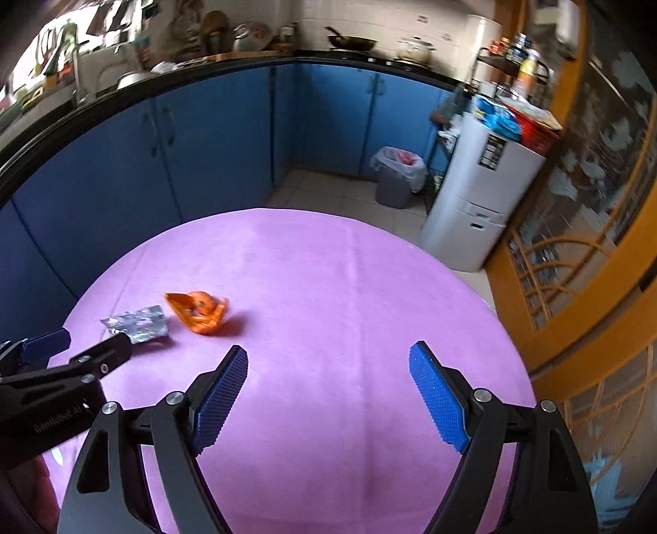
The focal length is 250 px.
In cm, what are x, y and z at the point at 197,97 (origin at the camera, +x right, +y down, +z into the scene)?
(-34.8, -47.9, 47.0)

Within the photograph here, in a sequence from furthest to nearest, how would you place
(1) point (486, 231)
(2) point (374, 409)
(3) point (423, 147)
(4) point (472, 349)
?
1. (3) point (423, 147)
2. (1) point (486, 231)
3. (4) point (472, 349)
4. (2) point (374, 409)

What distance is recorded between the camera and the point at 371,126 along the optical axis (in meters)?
1.233

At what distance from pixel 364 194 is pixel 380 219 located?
0.242m

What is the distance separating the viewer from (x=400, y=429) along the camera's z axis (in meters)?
0.163

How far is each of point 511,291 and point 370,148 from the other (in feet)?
3.600

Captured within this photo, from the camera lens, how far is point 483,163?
706 mm

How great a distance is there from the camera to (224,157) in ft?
2.393

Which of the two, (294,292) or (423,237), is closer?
(294,292)

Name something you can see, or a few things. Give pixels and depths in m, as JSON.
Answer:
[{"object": "silver wrapper", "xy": [138, 323], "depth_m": 0.177}]

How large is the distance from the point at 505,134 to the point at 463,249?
56.9 centimetres

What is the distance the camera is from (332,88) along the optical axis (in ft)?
3.575

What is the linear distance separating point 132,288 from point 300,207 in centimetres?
115.1

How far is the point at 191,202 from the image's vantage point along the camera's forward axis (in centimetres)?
62.6

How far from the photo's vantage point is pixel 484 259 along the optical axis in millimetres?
1065

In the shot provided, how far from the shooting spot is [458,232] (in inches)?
38.24

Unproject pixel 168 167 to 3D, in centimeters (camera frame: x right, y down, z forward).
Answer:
(-39.2, -27.2, 48.0)

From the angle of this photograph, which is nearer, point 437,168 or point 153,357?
point 153,357
